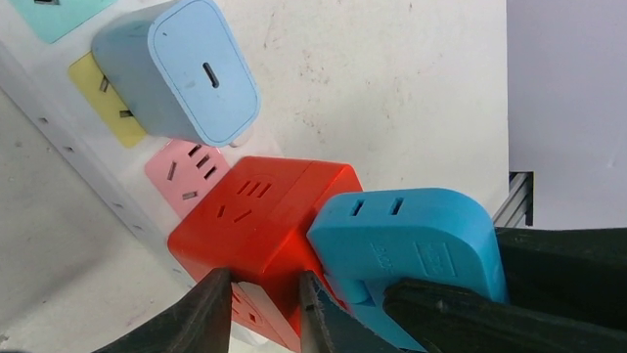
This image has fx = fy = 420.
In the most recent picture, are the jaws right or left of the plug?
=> right
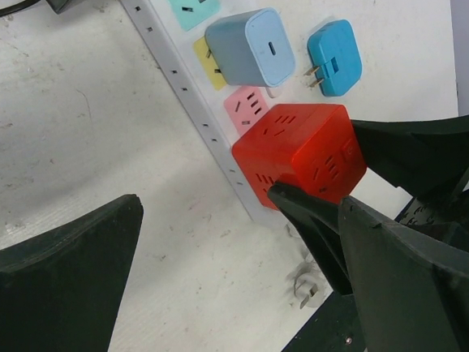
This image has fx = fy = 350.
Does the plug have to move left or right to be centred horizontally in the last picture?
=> left
